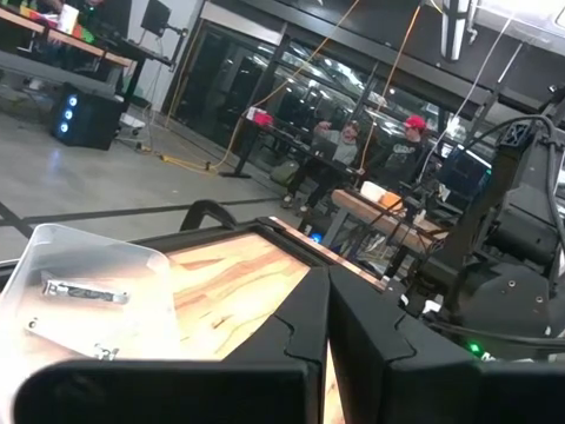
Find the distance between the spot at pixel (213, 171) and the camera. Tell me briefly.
Roughly 4.98 m from the viewpoint.

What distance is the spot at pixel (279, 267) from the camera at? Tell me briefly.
0.73 m from the camera.

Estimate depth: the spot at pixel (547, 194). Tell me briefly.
Its depth is about 0.43 m.

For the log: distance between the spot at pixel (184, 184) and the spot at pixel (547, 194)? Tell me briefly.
Approximately 3.82 m.

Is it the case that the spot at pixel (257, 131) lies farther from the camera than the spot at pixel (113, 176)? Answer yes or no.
Yes.

